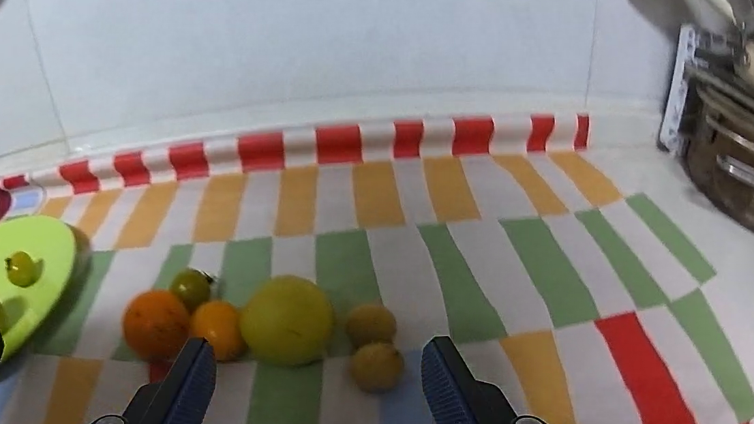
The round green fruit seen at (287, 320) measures 4.8 cm across.
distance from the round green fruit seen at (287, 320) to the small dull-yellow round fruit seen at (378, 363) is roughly 5.1 cm
